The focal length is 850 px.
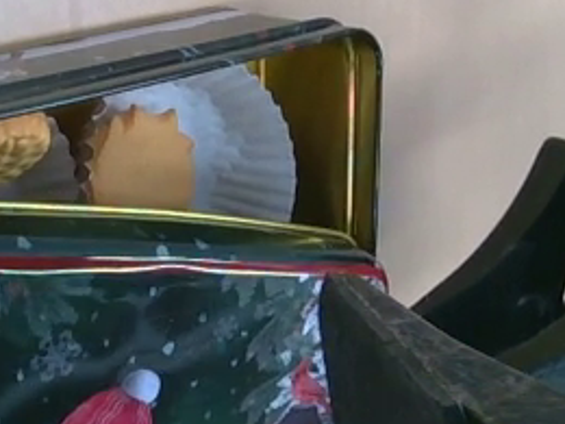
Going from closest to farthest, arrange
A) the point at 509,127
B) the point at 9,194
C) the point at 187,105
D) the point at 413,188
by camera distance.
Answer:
the point at 9,194
the point at 187,105
the point at 413,188
the point at 509,127

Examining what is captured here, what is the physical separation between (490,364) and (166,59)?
12.6 cm

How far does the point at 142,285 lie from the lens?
6.81 inches

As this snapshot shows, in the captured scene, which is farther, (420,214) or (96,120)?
(420,214)

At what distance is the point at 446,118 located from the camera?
1.222 ft

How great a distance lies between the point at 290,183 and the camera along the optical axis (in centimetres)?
26.2

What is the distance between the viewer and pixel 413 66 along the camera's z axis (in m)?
0.347

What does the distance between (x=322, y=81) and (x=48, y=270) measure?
0.391 ft

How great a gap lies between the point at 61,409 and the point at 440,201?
0.248 metres

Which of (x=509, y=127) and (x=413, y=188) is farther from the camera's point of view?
(x=509, y=127)

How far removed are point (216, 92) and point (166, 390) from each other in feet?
0.308

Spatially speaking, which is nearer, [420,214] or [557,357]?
[557,357]

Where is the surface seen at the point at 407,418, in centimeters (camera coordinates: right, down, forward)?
(1.3, 2.3, 9.6)

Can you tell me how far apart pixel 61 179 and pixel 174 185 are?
0.040 m

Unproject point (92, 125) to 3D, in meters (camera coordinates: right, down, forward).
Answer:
(-0.050, -0.023, 0.217)

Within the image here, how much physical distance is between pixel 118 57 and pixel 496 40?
22.9 centimetres

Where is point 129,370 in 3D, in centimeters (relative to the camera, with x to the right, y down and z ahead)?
(-3.3, 3.4, 18.0)

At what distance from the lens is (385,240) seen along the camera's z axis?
36.4cm

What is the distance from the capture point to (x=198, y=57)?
0.209 meters

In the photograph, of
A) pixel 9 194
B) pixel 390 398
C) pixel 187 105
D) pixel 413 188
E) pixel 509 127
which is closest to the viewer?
pixel 390 398

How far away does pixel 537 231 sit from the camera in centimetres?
26.7

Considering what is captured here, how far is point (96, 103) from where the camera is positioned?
0.219m

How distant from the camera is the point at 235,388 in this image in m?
0.202
